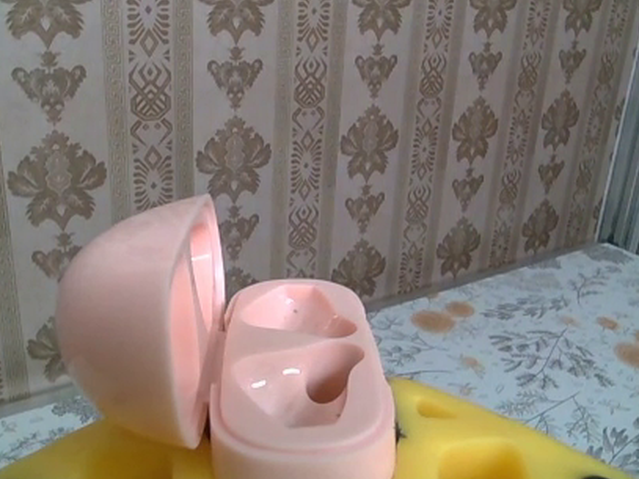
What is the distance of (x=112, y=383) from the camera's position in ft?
0.199

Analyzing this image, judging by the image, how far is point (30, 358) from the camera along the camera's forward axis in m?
0.475

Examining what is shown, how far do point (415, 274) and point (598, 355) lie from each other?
0.652 ft

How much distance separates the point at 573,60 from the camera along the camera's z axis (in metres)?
0.700

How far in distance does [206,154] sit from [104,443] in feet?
1.431

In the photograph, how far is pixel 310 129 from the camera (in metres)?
0.538

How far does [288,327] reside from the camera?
0.304 ft

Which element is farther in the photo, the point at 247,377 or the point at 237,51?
the point at 237,51

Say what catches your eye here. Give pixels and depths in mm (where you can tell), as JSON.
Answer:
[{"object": "lid", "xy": [137, 314], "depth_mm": 59}, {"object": "pink charging case", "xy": [292, 424]}]

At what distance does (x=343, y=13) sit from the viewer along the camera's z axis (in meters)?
0.512

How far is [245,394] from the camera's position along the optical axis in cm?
6.8

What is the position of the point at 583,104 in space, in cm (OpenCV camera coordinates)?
(31.7, -16.3, 73.9)

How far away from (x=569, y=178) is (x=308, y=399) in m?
0.775

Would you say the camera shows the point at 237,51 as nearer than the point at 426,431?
No

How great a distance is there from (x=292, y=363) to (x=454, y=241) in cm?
64.4

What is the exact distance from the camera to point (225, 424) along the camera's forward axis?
0.063m

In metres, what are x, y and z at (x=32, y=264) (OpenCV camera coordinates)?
(-0.215, 0.019, 0.448)

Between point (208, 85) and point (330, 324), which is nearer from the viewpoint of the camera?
point (330, 324)
